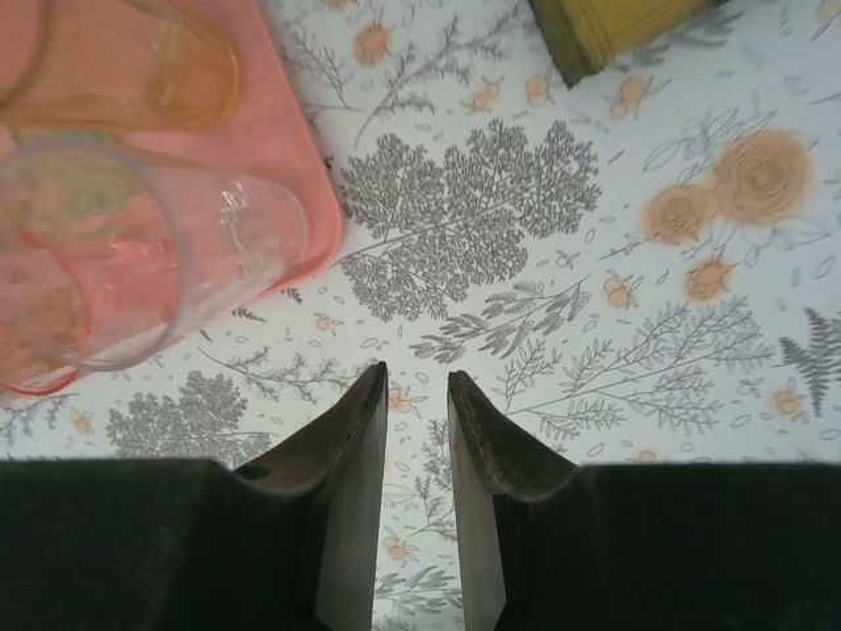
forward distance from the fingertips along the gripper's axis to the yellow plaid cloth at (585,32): 16.4 cm
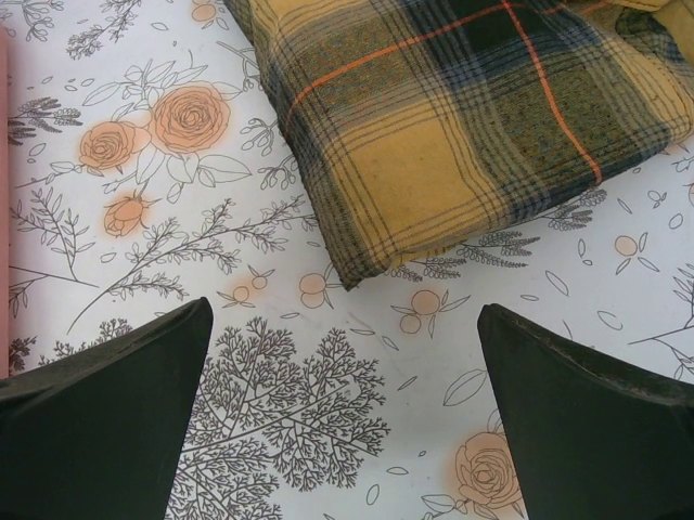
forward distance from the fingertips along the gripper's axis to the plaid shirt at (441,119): 6.2 cm
